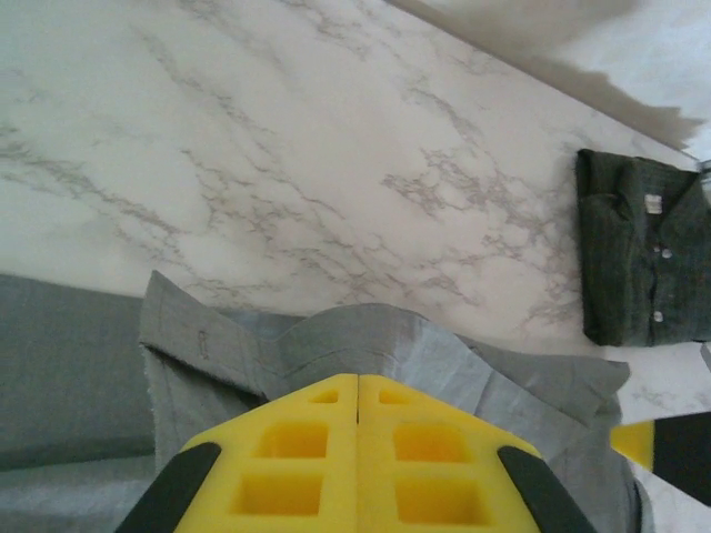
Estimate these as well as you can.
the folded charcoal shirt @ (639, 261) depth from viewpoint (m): 0.479
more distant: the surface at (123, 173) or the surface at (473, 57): surface at (473, 57)
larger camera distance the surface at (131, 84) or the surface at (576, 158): surface at (576, 158)
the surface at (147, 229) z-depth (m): 0.264
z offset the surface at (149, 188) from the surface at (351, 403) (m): 0.190
